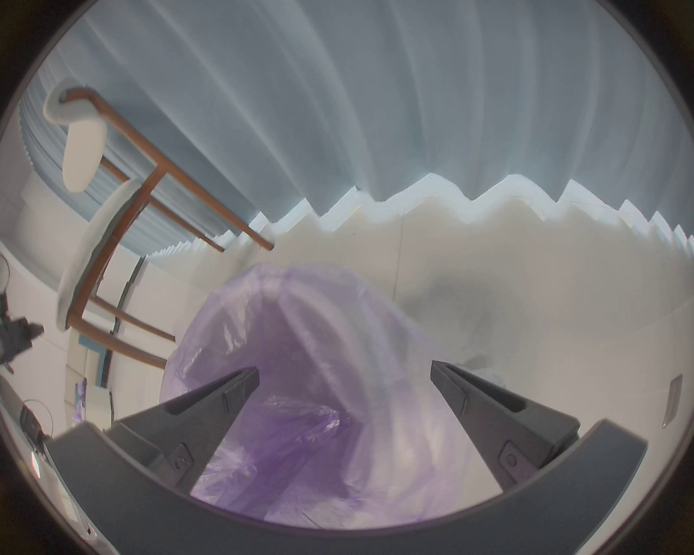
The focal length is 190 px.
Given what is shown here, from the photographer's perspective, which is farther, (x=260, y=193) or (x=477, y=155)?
(x=260, y=193)

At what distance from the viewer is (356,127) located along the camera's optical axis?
0.884 ft

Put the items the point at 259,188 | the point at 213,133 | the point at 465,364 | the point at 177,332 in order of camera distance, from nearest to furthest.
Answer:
the point at 465,364
the point at 213,133
the point at 259,188
the point at 177,332

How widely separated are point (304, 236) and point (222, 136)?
349mm

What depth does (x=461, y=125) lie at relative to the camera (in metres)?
0.232

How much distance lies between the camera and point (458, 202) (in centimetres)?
36.0

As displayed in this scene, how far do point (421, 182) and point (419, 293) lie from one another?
0.953ft

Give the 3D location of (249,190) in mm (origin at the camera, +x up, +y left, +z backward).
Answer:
(249, 277, -467)

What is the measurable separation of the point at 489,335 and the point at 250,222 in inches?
31.11

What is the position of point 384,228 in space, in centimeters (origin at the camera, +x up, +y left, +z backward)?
(11.2, -8.7, -41.6)

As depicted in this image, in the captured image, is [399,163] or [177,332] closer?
[399,163]

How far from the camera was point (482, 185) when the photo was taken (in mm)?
302

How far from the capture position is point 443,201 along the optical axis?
0.379 meters

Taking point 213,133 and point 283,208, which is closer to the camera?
point 213,133

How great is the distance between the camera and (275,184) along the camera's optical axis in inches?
19.78

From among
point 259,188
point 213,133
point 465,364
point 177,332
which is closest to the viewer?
point 465,364

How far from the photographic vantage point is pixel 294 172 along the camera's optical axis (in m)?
0.380

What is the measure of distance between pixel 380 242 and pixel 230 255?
0.596 meters

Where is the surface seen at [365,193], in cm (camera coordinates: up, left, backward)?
(23.4, -5.4, -49.2)

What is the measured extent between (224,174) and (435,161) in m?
0.531

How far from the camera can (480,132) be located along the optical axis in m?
0.211

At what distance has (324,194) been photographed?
0.453m

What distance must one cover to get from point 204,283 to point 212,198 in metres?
0.474
